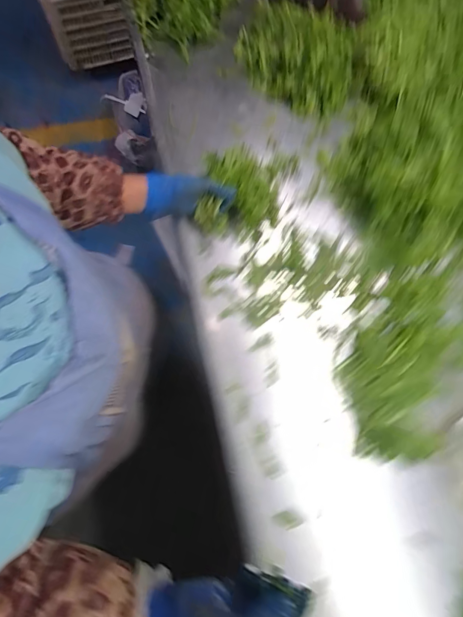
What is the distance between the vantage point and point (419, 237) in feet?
1.970

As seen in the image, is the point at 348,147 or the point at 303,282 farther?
the point at 348,147

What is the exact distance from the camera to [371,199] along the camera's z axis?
598mm

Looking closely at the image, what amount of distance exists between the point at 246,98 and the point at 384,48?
0.978 feet

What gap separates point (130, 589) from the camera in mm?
313

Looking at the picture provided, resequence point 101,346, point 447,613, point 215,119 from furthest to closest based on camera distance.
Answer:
point 215,119, point 447,613, point 101,346

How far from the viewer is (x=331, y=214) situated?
62.6 centimetres

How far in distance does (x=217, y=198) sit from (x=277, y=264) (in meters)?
0.163

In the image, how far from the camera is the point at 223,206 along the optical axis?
21.15 inches

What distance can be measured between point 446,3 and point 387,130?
47.6 centimetres

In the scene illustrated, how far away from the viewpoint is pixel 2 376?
21.0 cm

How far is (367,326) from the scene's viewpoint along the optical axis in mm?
584

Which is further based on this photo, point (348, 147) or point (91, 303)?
point (348, 147)

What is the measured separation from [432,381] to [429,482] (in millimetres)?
157

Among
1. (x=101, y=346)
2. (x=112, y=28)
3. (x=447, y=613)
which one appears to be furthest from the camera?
(x=112, y=28)

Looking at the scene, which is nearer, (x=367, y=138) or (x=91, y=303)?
(x=91, y=303)

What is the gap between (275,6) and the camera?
2.141ft

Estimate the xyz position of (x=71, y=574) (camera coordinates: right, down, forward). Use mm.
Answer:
(-143, 233, 295)

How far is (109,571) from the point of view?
0.310 m

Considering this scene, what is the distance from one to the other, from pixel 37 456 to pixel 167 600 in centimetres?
18.4

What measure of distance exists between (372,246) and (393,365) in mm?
223

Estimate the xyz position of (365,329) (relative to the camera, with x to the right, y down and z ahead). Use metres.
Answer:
(0.236, 0.031, 0.582)

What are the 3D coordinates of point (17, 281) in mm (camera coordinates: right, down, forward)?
(-155, -21, 217)
